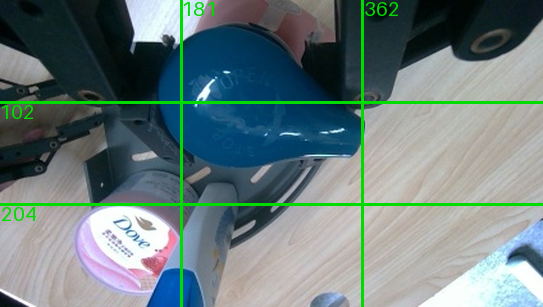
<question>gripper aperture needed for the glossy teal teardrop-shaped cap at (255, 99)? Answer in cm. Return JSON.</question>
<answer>{"estimate_cm": 4.6}</answer>
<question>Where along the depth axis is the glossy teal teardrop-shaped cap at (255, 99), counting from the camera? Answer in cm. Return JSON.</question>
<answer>{"estimate_cm": 7.3}</answer>
